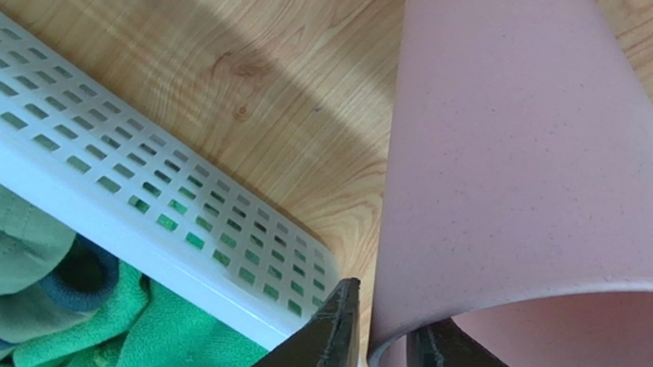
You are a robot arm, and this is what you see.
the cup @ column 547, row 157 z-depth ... 10.3 centimetres.
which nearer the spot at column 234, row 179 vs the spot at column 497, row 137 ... The spot at column 497, row 137.
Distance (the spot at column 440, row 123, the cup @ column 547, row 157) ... 2.8 centimetres.
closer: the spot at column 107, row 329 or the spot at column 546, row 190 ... The spot at column 546, row 190.
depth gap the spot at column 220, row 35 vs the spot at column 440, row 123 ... 10.5 centimetres.
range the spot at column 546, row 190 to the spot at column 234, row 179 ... 18.4 centimetres.
